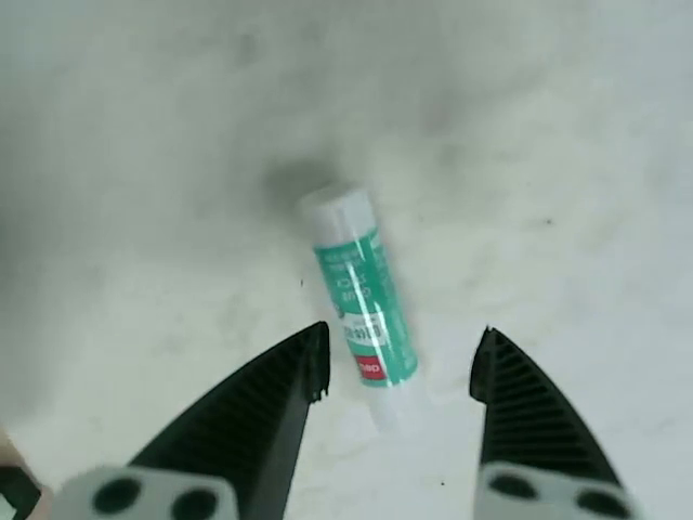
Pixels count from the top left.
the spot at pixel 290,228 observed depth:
15 centimeters.
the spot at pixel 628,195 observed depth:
16 centimeters.
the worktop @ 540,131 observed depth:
15 centimeters.
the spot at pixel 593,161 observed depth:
16 centimeters.
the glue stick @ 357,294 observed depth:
15 centimeters.
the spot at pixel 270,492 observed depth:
9 centimeters.
